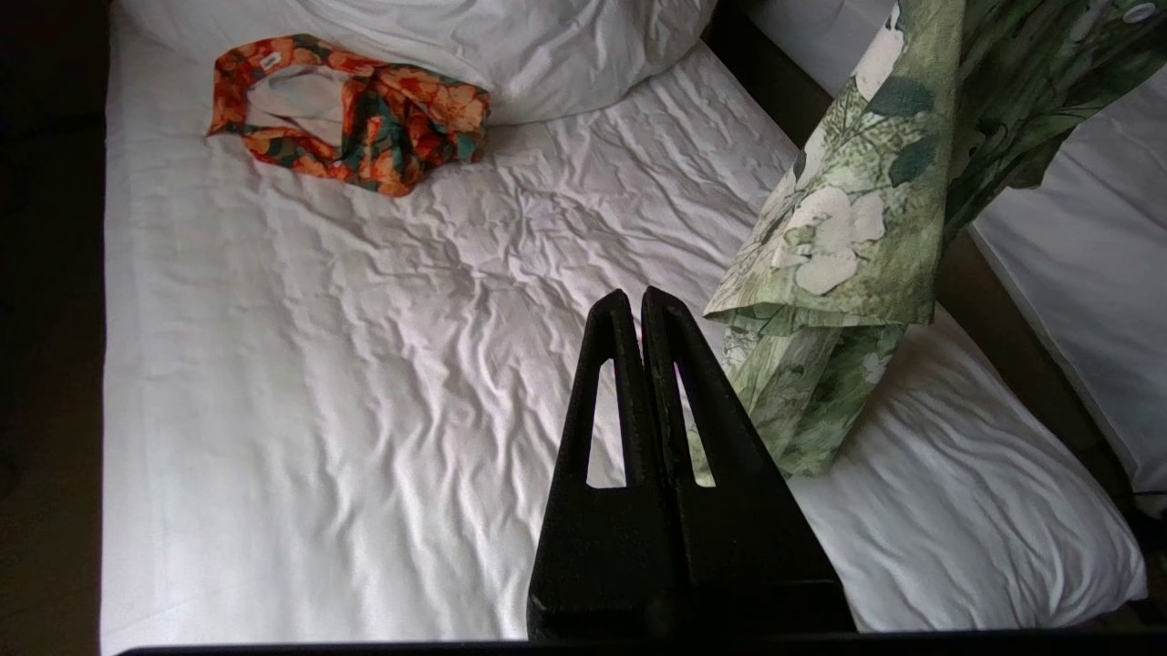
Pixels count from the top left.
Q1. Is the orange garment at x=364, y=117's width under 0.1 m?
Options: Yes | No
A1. No

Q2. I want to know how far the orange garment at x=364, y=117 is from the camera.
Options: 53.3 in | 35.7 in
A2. 35.7 in

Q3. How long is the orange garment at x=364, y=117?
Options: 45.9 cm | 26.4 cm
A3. 45.9 cm

